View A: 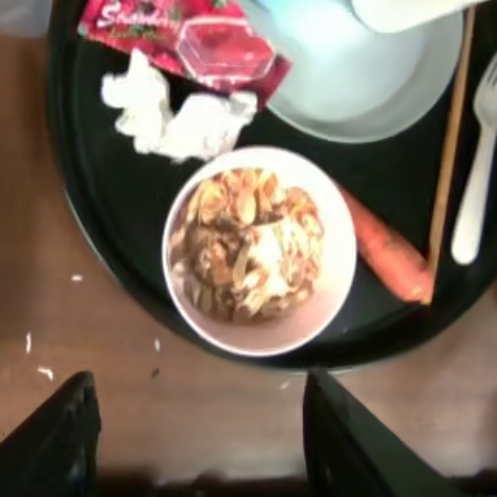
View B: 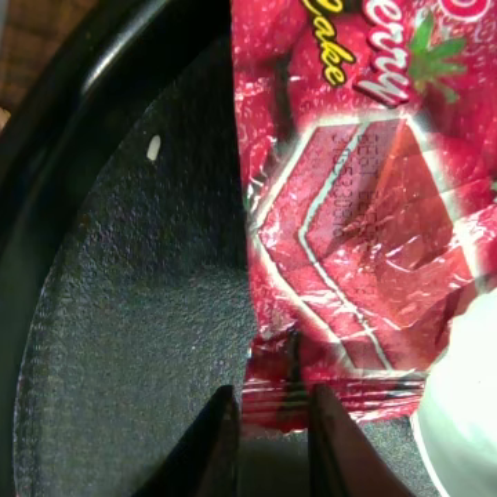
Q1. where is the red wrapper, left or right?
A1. right

